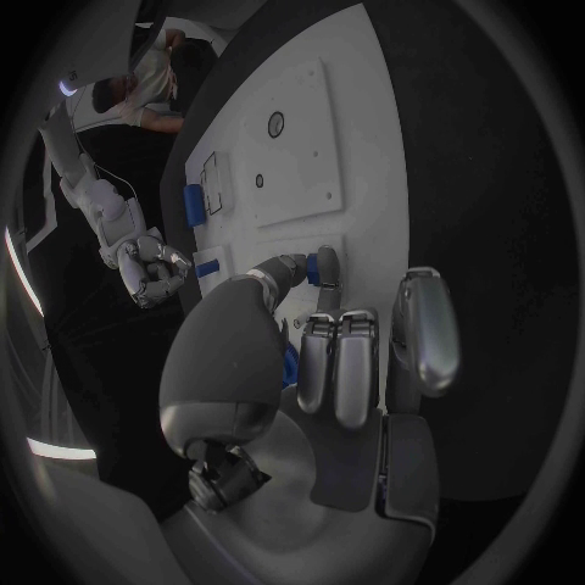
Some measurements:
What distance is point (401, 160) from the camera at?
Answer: 3.6 in
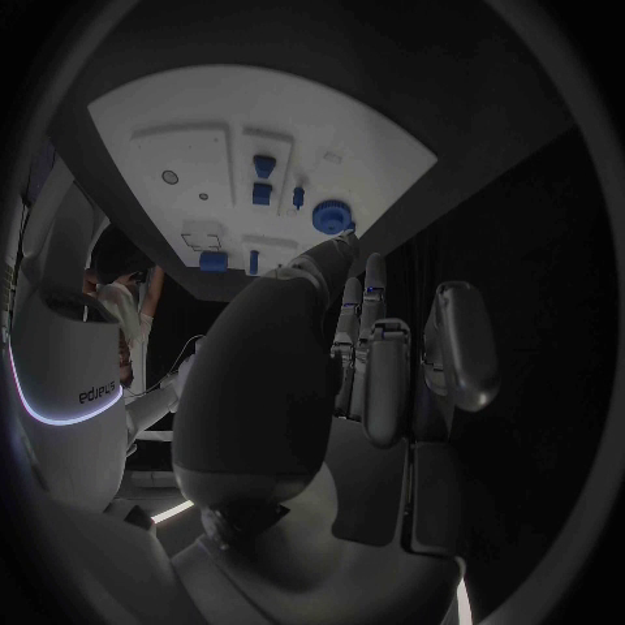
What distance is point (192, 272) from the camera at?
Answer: 18.5 in
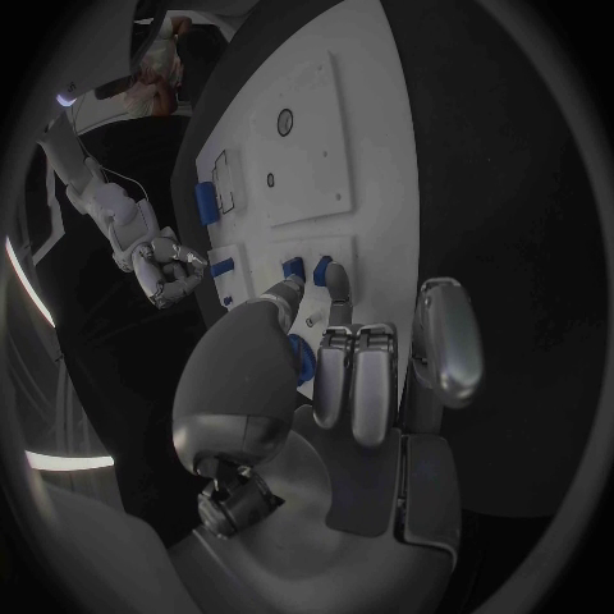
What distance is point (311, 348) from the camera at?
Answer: 8.9 in
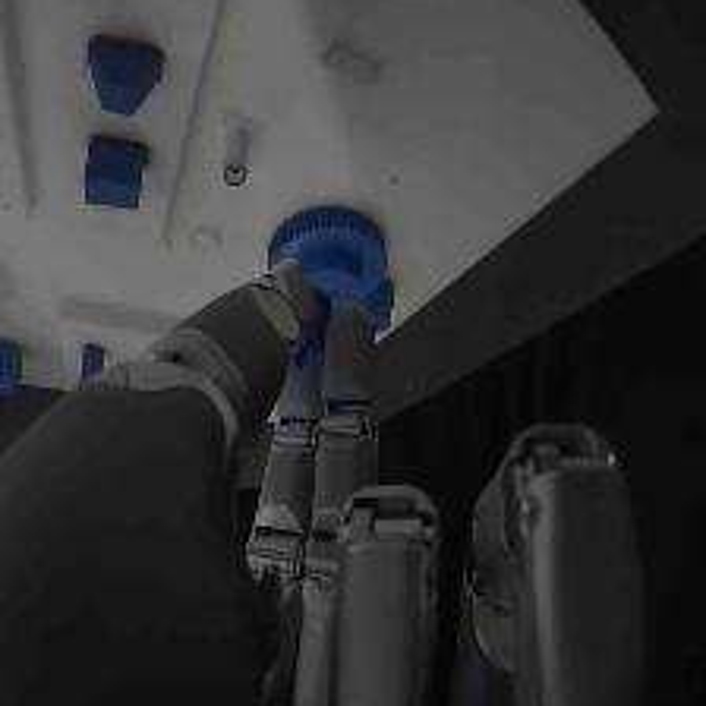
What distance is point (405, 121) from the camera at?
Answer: 6.5 in
